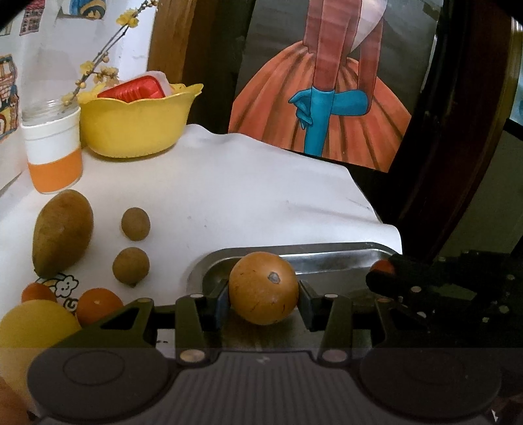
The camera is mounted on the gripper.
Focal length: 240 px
Prompt: Compared with 2 centimetres, is the brown oval fruit at (264, 291) wider? Yes or no?
Response: Yes.

Prompt: When the metal tray at (331, 267) is moved over to the brown oval fruit at (264, 291), does it end up farther from the camera or closer to it?
Response: Closer.

Prompt: How does the metal tray at (331, 267) compare with the orange fruit at (97, 303) in distance from the camera? Answer closer or farther.
Response: Farther.

Prompt: From the camera's view, compared with the brown oval fruit at (264, 291), is the orange fruit at (97, 303) right or left?
Response: Left.

Prompt: With respect to the metal tray at (331, 267), is the orange fruit at (97, 303) on the right or the left as seen in the photo?
Response: Left.

